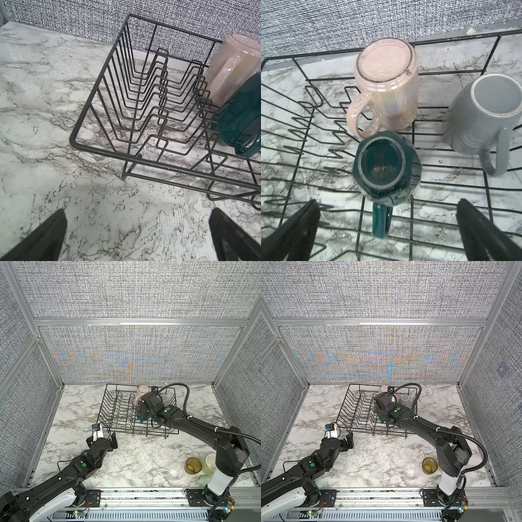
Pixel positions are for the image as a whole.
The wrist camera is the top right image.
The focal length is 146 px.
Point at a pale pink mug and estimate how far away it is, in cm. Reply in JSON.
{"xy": [386, 85], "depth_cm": 16.9}
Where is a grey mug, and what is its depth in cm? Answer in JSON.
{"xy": [484, 113], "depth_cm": 15.0}
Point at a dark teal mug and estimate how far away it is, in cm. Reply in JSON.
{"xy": [385, 167], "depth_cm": 13.8}
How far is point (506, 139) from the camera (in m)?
0.158
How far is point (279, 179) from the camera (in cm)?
30.9
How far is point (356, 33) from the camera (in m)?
0.407
